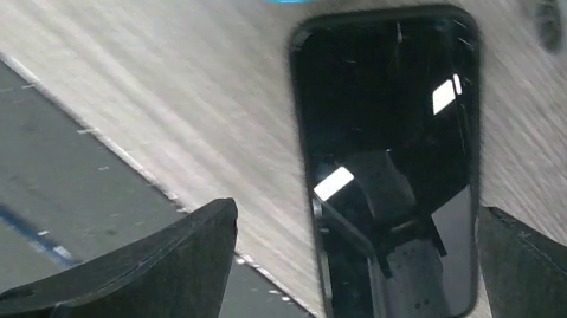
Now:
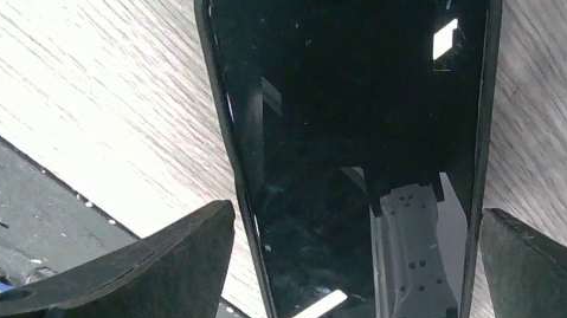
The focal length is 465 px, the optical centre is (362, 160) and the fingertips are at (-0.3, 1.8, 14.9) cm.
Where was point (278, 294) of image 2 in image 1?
[333, 276]
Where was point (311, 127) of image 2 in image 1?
[360, 137]
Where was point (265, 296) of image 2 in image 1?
[322, 282]
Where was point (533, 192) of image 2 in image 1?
[516, 178]
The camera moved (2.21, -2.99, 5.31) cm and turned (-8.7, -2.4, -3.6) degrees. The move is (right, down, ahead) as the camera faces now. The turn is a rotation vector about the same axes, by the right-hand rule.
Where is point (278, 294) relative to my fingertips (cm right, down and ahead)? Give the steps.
Match in image 1: (333, 276)
Lens distortion: small
Corrected for the turn = (333, 276) rotated by (8.7, 2.4, 3.6) degrees = (348, 202)
Parallax in y = 202 − 294 = -92 px
Pixels from centre = 202 − 160 = 42 px
Depth = (focal length × move down − pixels from centre × move ahead) / parallax = (465 × (-2.99) − 42 × 5.31) / (-92) = (-1390.35 − 223.02) / (-92) = -1613.37 / (-92) = 17.5 cm
Right of the camera = (x − centre x) × depth / focal length = (278 − 362) × 17.5 / 465 = -3.2 cm
Down from the camera = (y − centre y) × depth / focal length = (294 − 160) × 17.5 / 465 = 5.0 cm
From the fingertips = (right, down, depth) − fingertips = (-3.2, 5.0, 17.5) − (-0.3, 1.8, 14.9) = (-2.9, 3.2, 2.6) cm
Is that point where the fingertips would close? no
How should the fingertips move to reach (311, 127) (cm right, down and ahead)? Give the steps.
Match in image 1: (360, 137)
Lens distortion: small
Corrected for the turn = (360, 137) rotated by (8.7, 2.4, 3.6) degrees = (383, 66)
Parallax in x = 383 − 311 = 72 px
Pixels from centre = 383 − 362 = 21 px
Depth = (focal length × move right − pixels from centre × move ahead) / parallax = (465 × 2.21 − 21 × 5.31) / 72 = (1027.65 − 111.51) / 72 = 916.14 / 72 = 12.7 cm
Right of the camera = (x − centre x) × depth / focal length = (311 − 362) × 12.7 / 465 = -1.4 cm
Down from the camera = (y − centre y) × depth / focal length = (127 − 160) × 12.7 / 465 = -0.9 cm
From the fingertips = (right, down, depth) − fingertips = (-1.4, -0.9, 12.7) − (-0.3, 1.8, 14.9) = (-1.1, -2.7, -2.2) cm
Is that point where the fingertips would close? no
